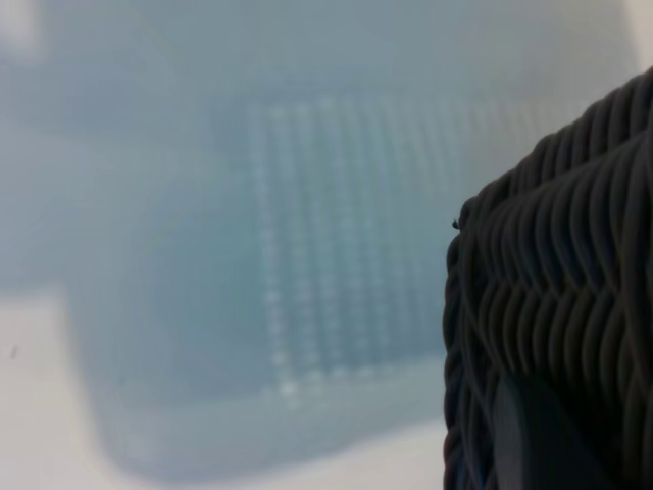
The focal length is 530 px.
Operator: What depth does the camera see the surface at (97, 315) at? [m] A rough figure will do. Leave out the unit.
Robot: 0.19
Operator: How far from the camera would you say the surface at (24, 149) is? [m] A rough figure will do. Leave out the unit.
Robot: 0.18
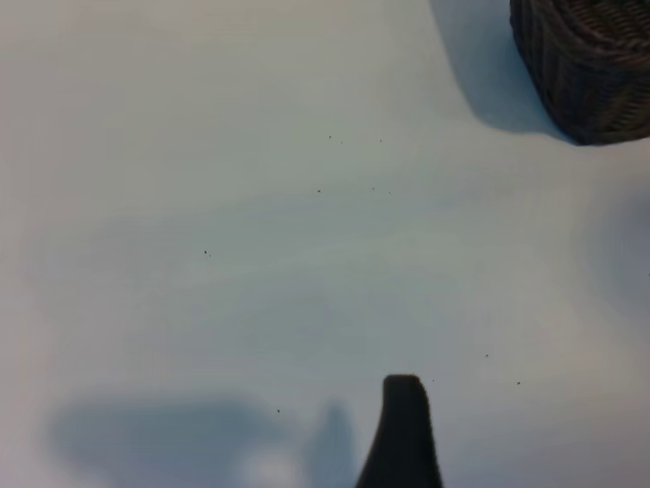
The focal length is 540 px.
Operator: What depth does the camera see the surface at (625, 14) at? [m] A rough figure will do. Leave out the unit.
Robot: 0.45
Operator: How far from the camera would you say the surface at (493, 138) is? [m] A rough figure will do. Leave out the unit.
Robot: 0.41
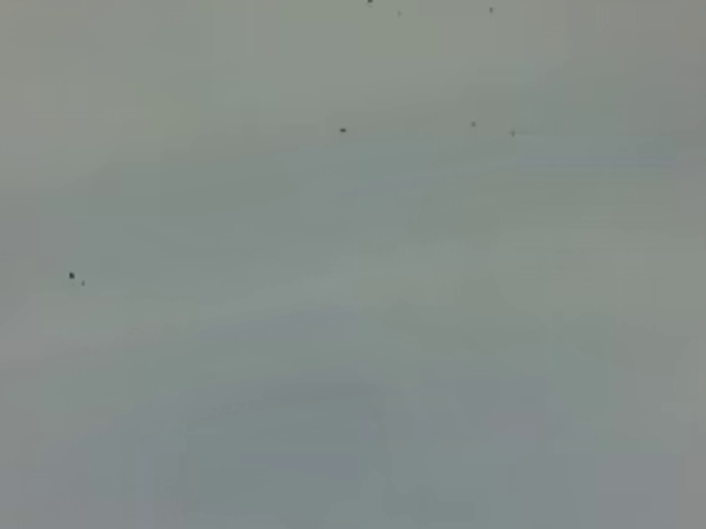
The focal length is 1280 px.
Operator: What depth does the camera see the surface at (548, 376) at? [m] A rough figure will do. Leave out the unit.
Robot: 0.34
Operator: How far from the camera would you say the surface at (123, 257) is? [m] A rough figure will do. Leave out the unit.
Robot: 0.37
